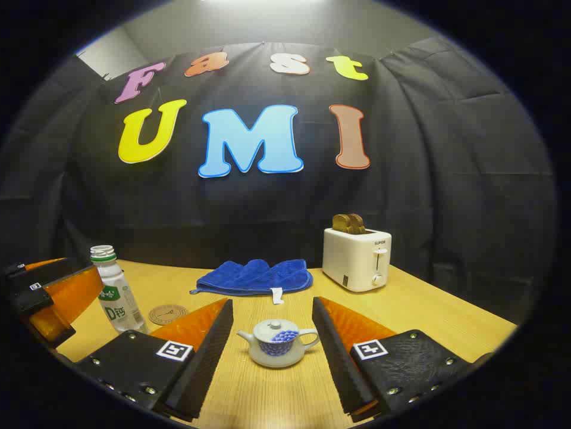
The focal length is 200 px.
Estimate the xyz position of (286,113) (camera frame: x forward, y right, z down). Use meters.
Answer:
(0.598, 0.014, -0.411)

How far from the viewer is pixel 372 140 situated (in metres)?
0.62

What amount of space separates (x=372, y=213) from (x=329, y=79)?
25.38 inches

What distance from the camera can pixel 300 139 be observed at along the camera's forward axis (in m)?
0.61

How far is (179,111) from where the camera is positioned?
0.58 metres

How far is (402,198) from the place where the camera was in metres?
0.65

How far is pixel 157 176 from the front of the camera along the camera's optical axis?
0.59m

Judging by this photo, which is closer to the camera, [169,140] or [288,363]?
[288,363]

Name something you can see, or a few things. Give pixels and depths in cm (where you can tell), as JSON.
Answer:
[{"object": "round coaster", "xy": [168, 314]}, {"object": "crumpled blue cloth", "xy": [254, 277]}, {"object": "white toaster", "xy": [357, 258], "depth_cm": 41.1}, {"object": "small teapot", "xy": [277, 342]}, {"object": "wooden table", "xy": [433, 316]}]

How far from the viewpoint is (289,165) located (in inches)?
23.90

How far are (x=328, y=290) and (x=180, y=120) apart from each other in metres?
0.84

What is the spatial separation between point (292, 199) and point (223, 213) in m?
0.24

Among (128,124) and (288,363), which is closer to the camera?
(288,363)

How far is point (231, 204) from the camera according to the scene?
613 millimetres

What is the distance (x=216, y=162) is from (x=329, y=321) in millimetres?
624

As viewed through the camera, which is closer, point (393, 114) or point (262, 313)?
point (262, 313)

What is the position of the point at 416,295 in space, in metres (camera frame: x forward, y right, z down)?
(0.341, 0.326, 0.217)

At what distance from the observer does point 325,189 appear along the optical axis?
0.62m
